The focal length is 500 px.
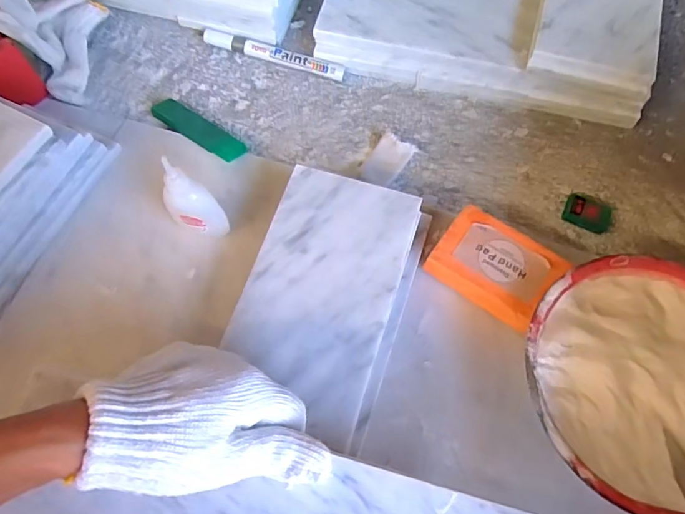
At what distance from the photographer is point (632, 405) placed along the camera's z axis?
0.323 metres

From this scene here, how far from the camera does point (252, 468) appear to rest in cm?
25.8

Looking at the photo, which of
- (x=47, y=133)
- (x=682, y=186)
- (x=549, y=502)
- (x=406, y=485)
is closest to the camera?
(x=406, y=485)

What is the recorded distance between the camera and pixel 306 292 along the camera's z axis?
35.3 cm

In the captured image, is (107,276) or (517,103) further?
(517,103)

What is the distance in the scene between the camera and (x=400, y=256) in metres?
0.366

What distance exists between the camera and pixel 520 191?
444 mm

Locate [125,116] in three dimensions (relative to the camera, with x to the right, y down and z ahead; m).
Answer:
(-0.204, -0.132, 0.467)

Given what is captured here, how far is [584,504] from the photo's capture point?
1.098 ft

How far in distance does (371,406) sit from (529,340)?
11.8 cm

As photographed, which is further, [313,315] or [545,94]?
[545,94]

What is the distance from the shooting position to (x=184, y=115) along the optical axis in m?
0.457

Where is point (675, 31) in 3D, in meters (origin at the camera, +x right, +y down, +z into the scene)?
(0.351, -0.238, 0.525)

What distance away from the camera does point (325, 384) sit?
330 millimetres

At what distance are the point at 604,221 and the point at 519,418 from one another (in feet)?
0.612

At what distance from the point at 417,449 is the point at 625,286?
191 millimetres

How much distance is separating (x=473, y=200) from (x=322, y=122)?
0.158 m

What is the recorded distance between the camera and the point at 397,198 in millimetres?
381

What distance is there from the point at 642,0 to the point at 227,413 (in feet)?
1.655

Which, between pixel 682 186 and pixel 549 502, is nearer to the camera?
pixel 549 502

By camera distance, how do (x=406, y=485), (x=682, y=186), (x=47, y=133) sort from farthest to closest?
(x=682, y=186) > (x=47, y=133) > (x=406, y=485)

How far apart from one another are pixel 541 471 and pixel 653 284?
157 millimetres

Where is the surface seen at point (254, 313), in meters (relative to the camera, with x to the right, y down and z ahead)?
(-0.061, 0.039, 0.347)
